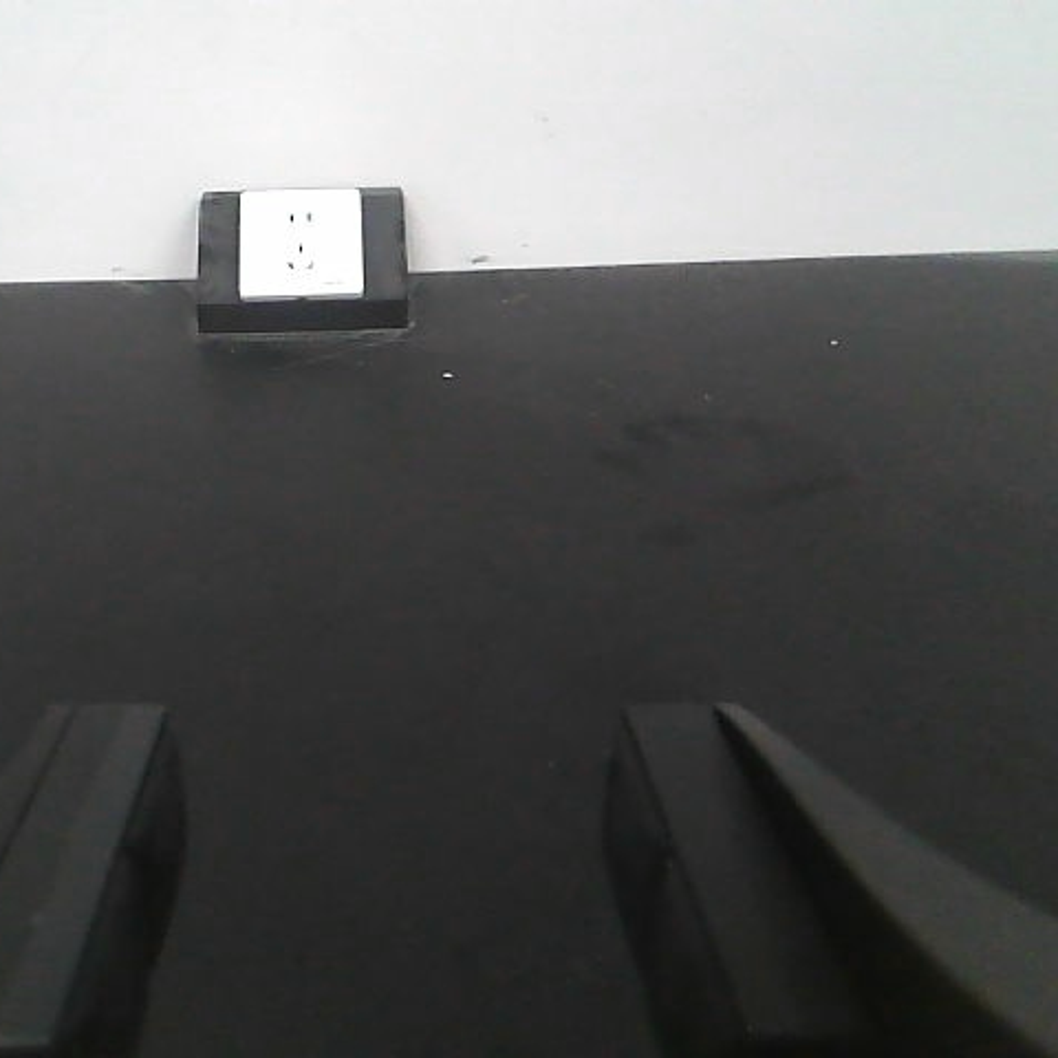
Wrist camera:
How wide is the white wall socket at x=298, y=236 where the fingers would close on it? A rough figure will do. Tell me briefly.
86 mm wide.
